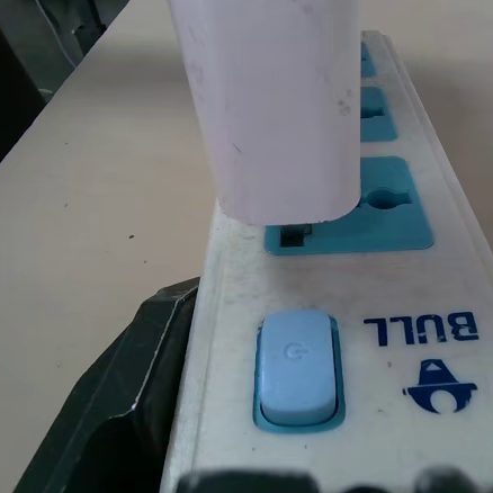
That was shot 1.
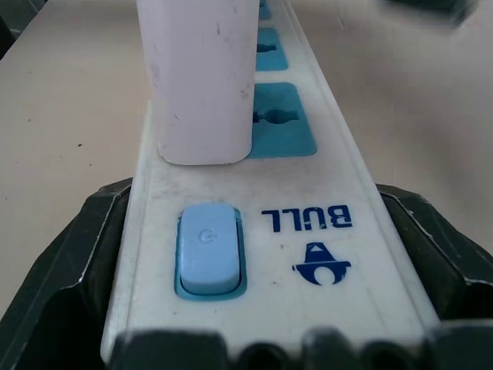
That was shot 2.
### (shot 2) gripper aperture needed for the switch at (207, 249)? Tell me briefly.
Around 1.1 centimeters, I'd say.

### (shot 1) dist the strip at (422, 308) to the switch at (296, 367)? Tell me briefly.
Estimated: 2.3 centimeters.

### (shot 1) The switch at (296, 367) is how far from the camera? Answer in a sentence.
I'd say 6.5 centimeters.

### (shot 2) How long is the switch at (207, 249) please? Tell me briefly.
1.7 centimeters or so.

